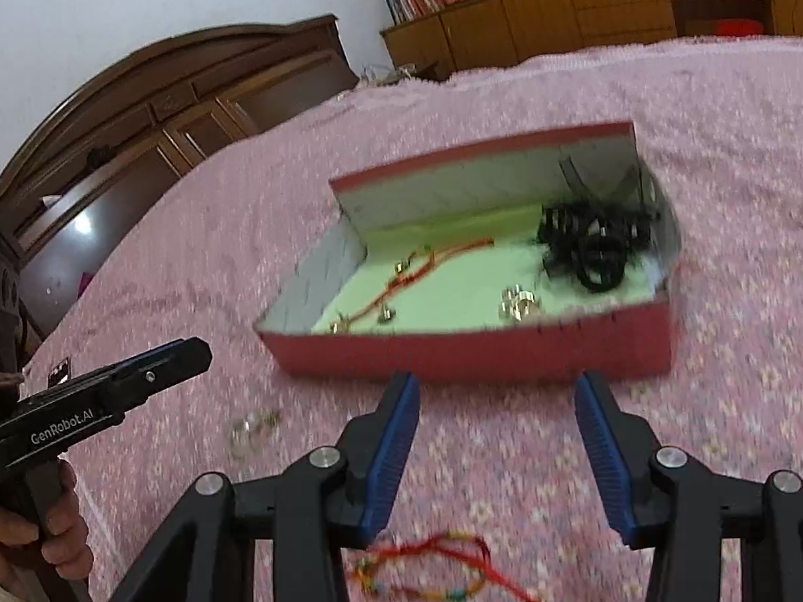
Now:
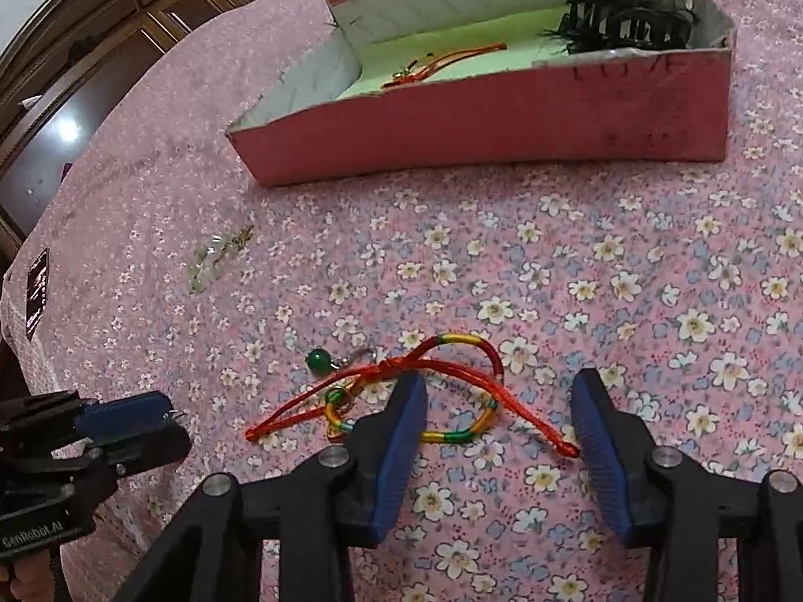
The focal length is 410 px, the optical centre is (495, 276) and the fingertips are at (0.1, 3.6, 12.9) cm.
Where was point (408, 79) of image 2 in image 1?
[408, 278]
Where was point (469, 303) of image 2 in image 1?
[462, 505]
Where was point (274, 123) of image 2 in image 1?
[296, 336]
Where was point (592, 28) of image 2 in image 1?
[565, 235]
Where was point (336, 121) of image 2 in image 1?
[350, 347]
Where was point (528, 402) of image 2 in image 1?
[504, 573]
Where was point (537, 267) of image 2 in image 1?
[513, 475]
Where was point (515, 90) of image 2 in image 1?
[495, 342]
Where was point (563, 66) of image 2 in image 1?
[530, 327]
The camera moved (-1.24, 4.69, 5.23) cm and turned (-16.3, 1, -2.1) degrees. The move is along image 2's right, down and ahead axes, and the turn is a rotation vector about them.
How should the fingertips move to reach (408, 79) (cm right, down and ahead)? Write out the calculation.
In image 1: (408, 278)
Lens distortion: too large to triangulate
Estimated depth ~ 26.4 cm
Right of the camera ~ -6.3 cm
Down from the camera ~ -14.1 cm
Offset = (right, down, depth) - fingertips = (-6.3, -14.1, 26.4) - (0.1, 3.6, 12.9) = (-6.4, -17.7, 13.5) cm
Would the fingertips close on that exact spot? no
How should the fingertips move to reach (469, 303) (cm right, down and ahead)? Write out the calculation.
In image 1: (462, 505)
Lens distortion: too large to triangulate
Estimated depth ~ 14.8 cm
Right of the camera = (x - centre x) * depth / focal length = (469 - 495) * 14.8 / 410 = -0.9 cm
Down from the camera = (y - centre y) * depth / focal length = (303 - 276) * 14.8 / 410 = 1.0 cm
Offset = (right, down, depth) - fingertips = (-0.9, 1.0, 14.8) - (0.1, 3.6, 12.9) = (-1.0, -2.6, 1.9) cm
Would the fingertips close on that exact spot? no
